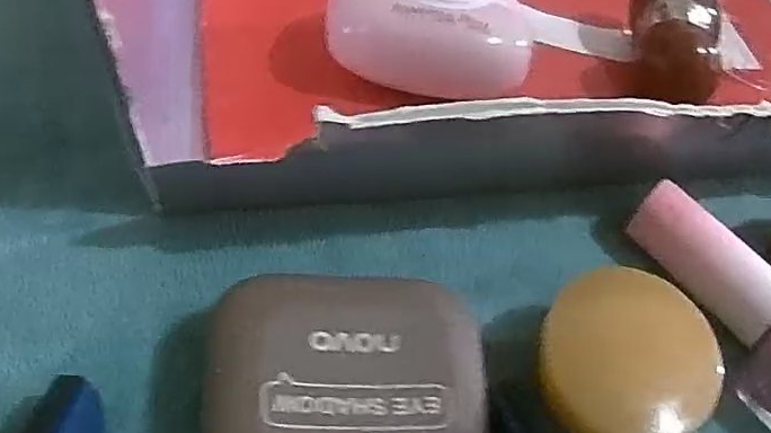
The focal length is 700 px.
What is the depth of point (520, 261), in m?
0.146
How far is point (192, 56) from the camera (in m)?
0.181
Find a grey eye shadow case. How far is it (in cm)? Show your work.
Position in the image: (346, 395)
Opposite edges: (204, 414), (486, 414)
Span in the image = 486 - 204 = 282 px
Actual span ~ 4.5 cm
Depth = focal length * actual span / span in the image = 700 * 4.5 / 282 = 11.2 cm
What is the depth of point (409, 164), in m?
0.133
